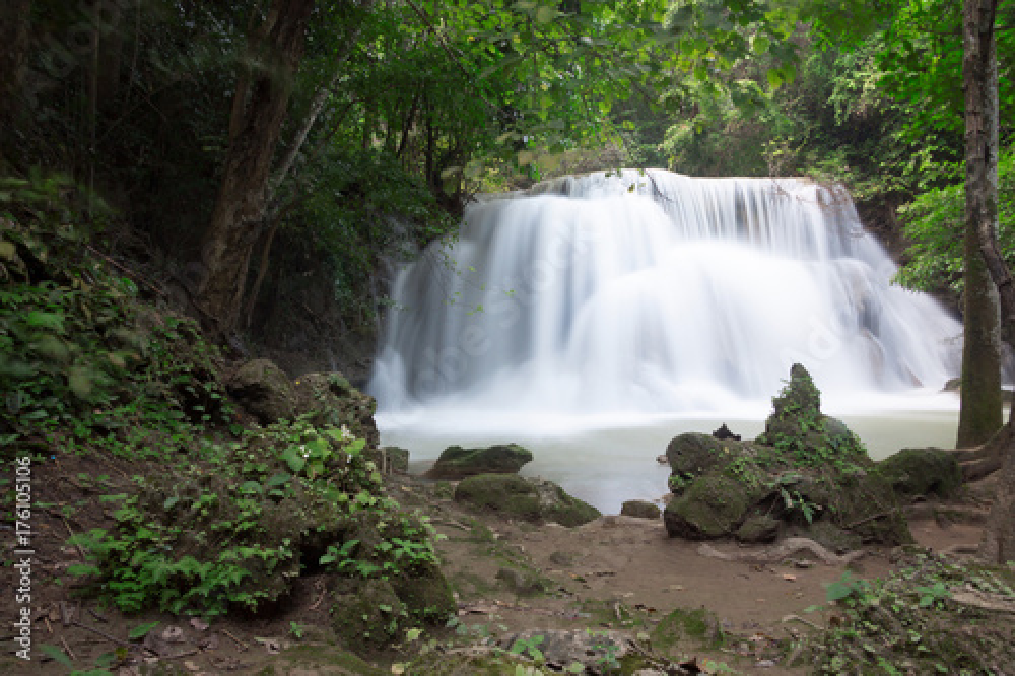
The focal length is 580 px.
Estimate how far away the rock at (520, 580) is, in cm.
378.7
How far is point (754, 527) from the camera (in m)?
4.902
